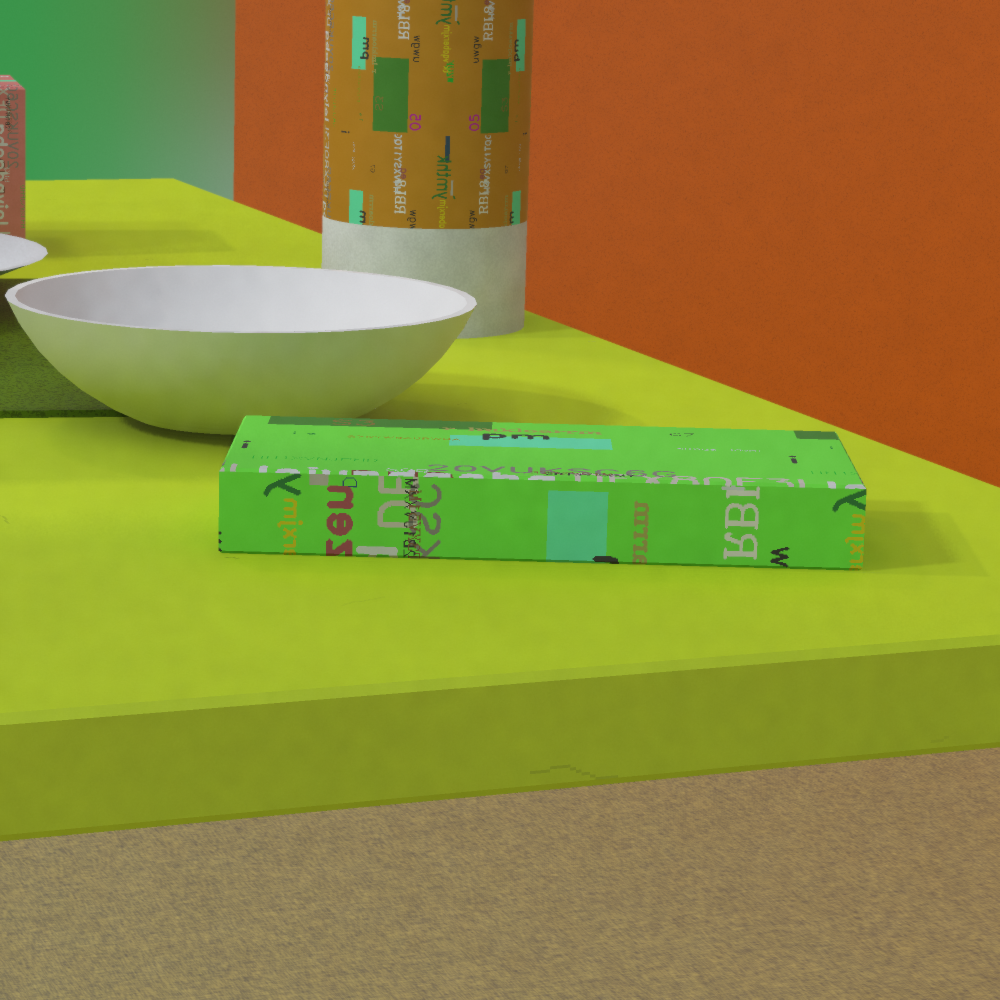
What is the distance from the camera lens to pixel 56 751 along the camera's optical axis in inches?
26.41

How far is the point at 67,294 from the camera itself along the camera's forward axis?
1021mm

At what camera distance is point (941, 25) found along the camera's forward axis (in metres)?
4.70

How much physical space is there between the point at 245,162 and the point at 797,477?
18.448ft

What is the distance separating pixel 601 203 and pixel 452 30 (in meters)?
4.29

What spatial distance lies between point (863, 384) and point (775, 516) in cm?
413.7

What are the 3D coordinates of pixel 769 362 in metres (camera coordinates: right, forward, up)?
(0.425, 5.099, 0.217)

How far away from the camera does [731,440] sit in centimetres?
86.9

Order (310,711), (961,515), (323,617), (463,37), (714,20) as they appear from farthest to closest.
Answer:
(714,20) > (463,37) > (961,515) > (323,617) > (310,711)

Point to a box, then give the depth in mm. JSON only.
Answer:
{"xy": [541, 493], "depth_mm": 814}

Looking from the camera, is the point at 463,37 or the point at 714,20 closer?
the point at 463,37

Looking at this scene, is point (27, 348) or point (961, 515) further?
point (27, 348)

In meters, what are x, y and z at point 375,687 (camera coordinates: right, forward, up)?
(-0.027, 0.697, -0.040)

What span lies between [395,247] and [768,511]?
377 millimetres

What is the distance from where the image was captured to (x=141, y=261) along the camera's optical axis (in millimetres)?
1354

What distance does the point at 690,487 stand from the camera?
2.668 feet

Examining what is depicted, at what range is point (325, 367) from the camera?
0.93 meters

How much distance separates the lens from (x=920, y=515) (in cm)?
88.7
